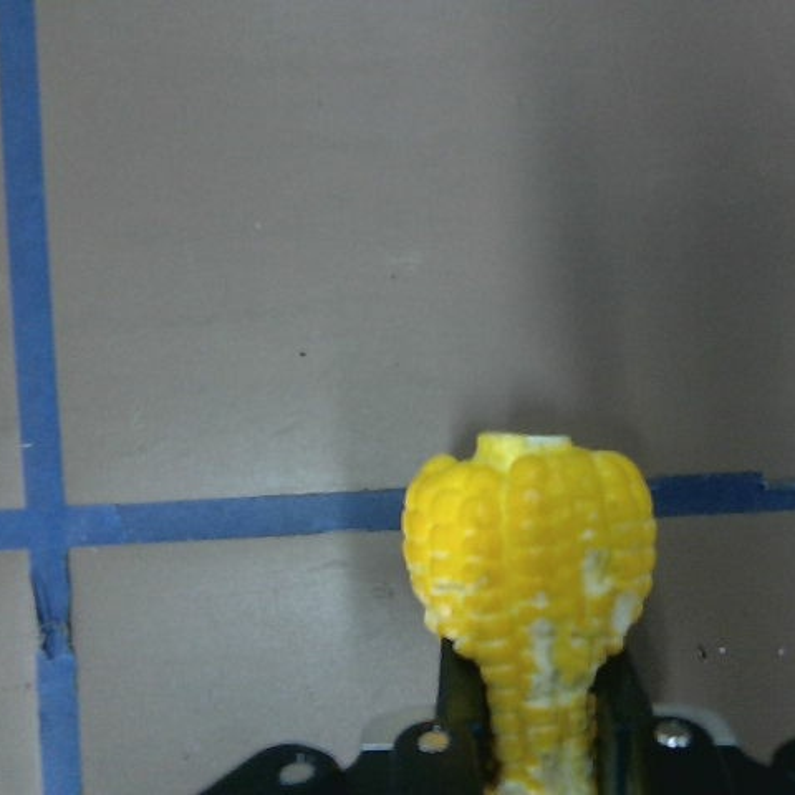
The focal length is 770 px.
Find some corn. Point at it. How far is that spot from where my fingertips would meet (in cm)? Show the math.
Where the fingertips would meet: pixel (529, 675), depth ~ 16.0 cm
Corn: pixel (529, 537), depth ~ 14.0 cm
Ahead = object depth - fingertip depth = 14.0 - 16.0 = -2.0 cm
Right of the fingertips ~ -0.1 cm
Down from the fingertips ~ -3.3 cm
Total distance = sqrt(ahead**2 + right**2 + down**2) = sqrt((-2.0)**2 + (-0.1)**2 + (-3.3)**2) = 3.9 cm
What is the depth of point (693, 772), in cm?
10.5
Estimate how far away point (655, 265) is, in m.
0.188
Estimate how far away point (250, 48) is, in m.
0.189
